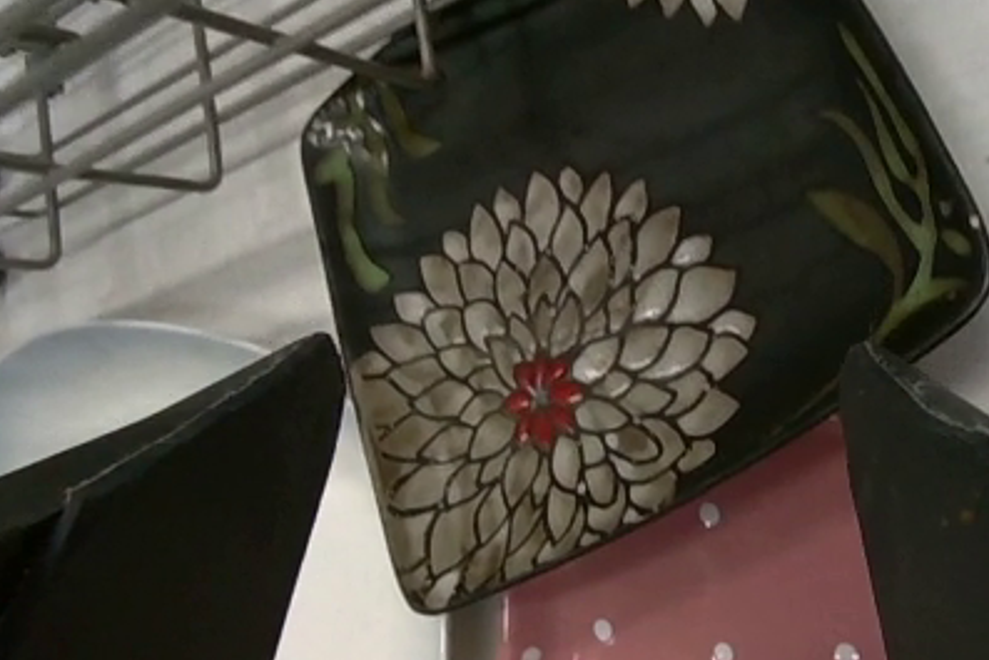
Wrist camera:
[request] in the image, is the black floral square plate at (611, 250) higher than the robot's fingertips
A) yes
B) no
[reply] A
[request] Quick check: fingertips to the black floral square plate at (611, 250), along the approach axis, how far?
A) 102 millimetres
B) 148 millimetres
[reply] A
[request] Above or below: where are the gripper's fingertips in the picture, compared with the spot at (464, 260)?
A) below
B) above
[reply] A
